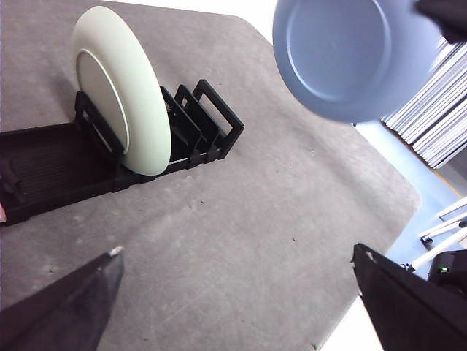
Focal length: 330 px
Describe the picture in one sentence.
A pale cream-green plate stands in a black rack on a grey-brown table, with a light blue round dish at the top right and dark gripper parts at the edges.

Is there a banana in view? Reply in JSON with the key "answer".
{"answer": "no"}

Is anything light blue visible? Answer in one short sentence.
Yes, something light blue is visible.

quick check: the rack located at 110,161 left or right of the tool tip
The answer is left.

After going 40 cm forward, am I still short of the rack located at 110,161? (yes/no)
No.

